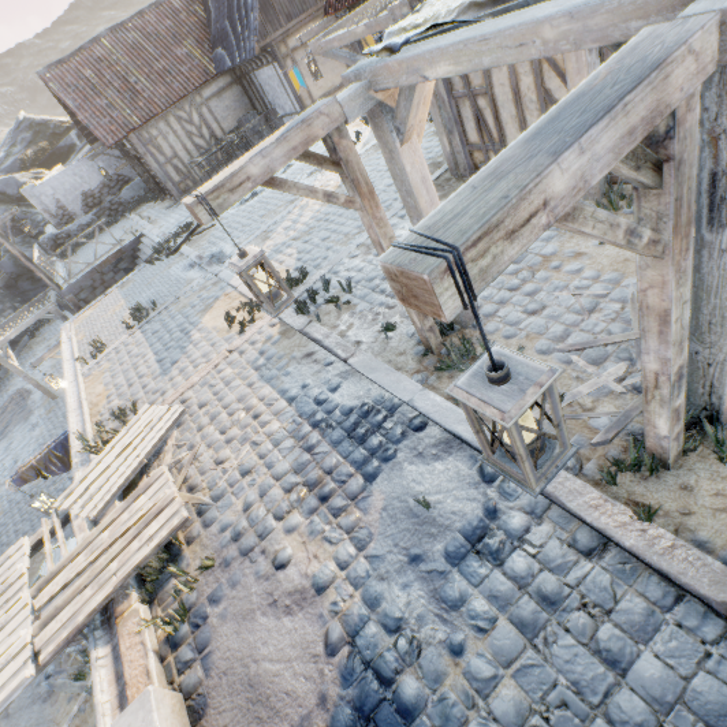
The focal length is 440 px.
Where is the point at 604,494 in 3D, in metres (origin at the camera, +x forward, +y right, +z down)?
(3.51, 1.94, 1.05)

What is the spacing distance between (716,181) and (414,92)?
2.24m

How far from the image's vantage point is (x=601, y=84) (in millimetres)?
1587

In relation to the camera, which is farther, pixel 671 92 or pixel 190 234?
pixel 190 234

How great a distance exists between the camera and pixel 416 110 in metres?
3.77

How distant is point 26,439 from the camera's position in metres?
17.4

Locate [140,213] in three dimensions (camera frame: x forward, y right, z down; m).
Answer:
(21.32, -10.85, -7.25)

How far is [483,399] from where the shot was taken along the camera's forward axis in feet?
5.14

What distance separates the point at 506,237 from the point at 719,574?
294 centimetres

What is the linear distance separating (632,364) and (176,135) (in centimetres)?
1973

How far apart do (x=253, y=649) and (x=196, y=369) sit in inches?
205

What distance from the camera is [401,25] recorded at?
3.80 metres

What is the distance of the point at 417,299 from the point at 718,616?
3.02 meters

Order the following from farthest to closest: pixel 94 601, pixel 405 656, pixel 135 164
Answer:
pixel 135 164 > pixel 94 601 > pixel 405 656

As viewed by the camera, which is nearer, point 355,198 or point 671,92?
point 671,92

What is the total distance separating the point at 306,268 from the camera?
29.0 ft

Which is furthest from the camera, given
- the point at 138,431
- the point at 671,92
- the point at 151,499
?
the point at 138,431

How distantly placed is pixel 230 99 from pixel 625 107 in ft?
69.8

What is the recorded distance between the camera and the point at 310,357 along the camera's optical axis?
21.8 ft

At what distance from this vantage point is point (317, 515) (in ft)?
15.0

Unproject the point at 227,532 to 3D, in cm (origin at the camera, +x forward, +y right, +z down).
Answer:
(498, -156, 194)

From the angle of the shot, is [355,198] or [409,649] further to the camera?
[355,198]

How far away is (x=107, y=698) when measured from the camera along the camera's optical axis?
414cm
